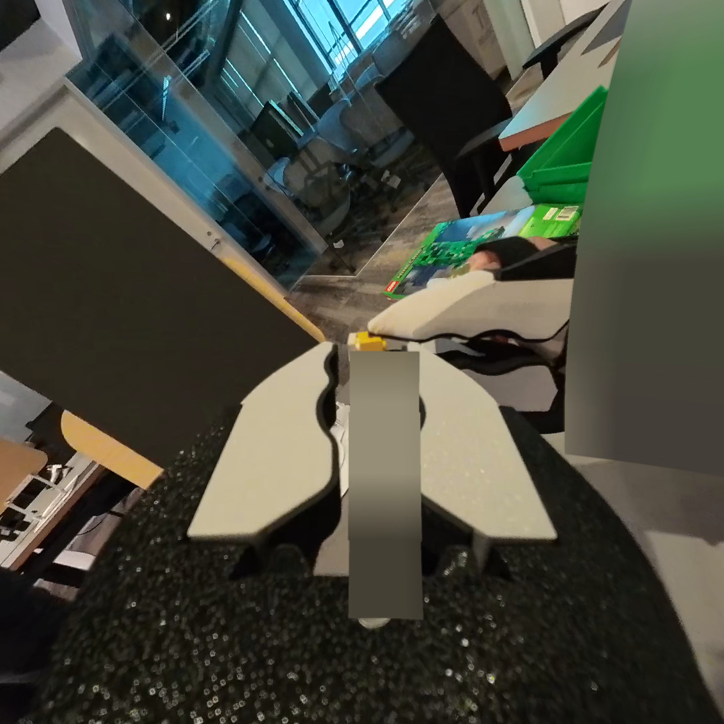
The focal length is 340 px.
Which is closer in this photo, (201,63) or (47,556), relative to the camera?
(47,556)

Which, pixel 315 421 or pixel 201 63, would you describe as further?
pixel 201 63

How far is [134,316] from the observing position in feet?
1.568

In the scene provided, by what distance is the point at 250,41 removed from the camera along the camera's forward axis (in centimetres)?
455.2

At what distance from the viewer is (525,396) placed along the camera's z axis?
0.521 ft

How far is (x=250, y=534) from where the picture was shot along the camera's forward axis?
0.063 m

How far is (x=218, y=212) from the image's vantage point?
3657 mm

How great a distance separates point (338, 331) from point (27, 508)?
190.6cm

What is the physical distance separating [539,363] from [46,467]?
96.91 inches

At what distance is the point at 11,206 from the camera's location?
0.439m

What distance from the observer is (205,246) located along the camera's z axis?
355.6 cm

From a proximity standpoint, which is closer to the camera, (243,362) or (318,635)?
(318,635)

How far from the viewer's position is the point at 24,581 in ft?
2.909

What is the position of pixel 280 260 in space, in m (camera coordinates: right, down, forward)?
(-0.979, -1.229, 4.148)

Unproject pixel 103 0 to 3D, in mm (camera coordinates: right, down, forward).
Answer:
(-1926, -2698, 2642)

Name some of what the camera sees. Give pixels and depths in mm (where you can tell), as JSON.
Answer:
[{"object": "green bin", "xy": [564, 159]}, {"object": "yellow brick", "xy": [370, 341]}, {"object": "green lego box", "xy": [442, 250], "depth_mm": 691}]

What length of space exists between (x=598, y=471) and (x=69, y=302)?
2.198 feet
